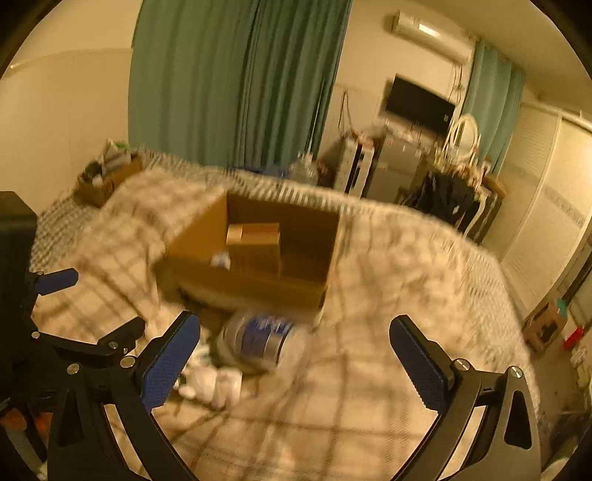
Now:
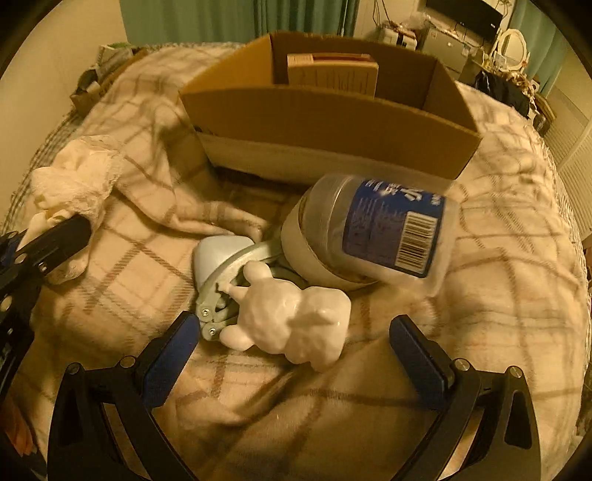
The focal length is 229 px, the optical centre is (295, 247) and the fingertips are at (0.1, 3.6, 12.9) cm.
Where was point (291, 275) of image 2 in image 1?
[218, 361]
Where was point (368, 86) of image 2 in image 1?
[273, 254]
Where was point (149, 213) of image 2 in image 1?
[145, 319]
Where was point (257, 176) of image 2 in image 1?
[207, 303]
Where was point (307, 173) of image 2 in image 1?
[232, 306]
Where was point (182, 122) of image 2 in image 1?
[164, 258]
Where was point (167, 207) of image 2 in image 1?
[155, 317]
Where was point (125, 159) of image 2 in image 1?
[131, 278]
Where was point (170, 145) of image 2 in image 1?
[158, 274]
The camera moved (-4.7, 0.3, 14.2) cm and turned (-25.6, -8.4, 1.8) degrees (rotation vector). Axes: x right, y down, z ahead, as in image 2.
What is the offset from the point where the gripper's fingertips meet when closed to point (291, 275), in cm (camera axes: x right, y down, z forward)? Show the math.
In image 1: (218, 361)
Lens distortion: too large to triangulate
Estimated depth ≈ 15.6 cm
Right of the camera = (x - centre x) · depth / focal length = (291 - 295) · 15.6 / 229 = -0.3 cm
Down from the camera = (y - centre y) · depth / focal length = (275 - 247) · 15.6 / 229 = 1.9 cm
From the fingertips = (right, down, depth) - fingertips = (-0.3, 1.9, 15.6) - (0.1, 3.6, 12.9) = (-0.4, -1.7, 2.7) cm
Between the fingers? no
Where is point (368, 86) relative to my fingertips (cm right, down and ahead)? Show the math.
In image 1: (273, 254)
Lens distortion: too large to triangulate
Estimated depth ≈ 14.5 cm
Right of the camera ≈ 6.0 cm
Down from the camera ≈ -13.2 cm
From the fingertips = (right, down, depth) - fingertips = (6.0, -13.2, 14.5) - (0.1, 3.6, 12.9) = (5.9, -16.8, 1.6) cm
Between the fingers? no
